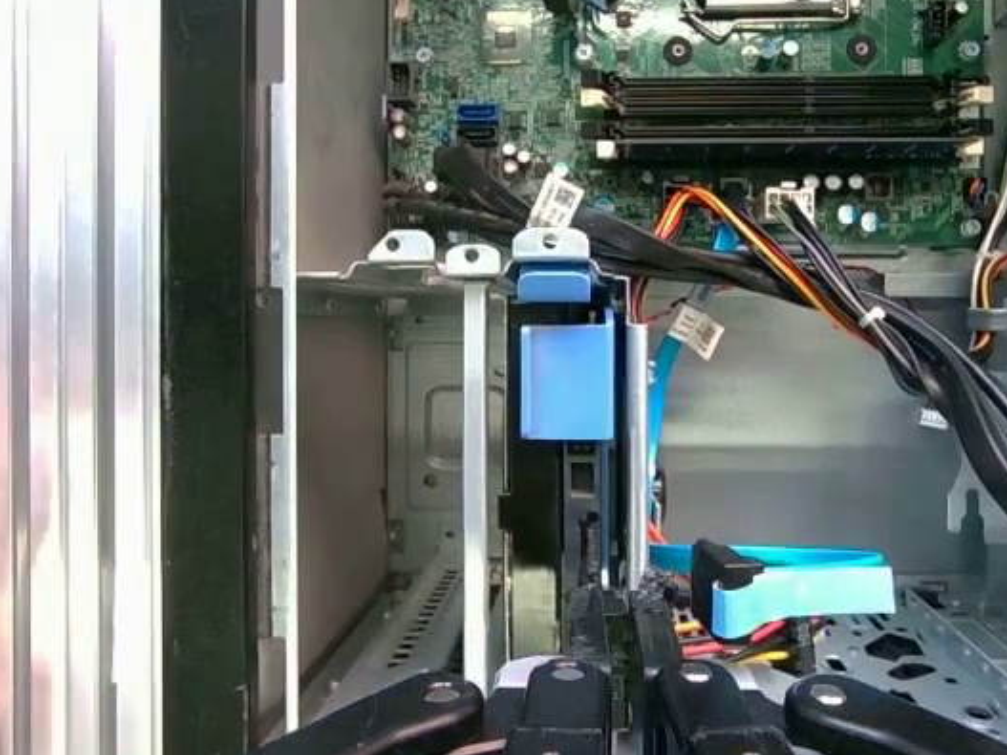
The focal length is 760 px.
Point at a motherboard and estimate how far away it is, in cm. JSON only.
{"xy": [633, 27], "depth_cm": 31.0}
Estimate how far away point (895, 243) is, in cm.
30.9
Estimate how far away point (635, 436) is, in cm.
18.1
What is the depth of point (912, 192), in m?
0.307
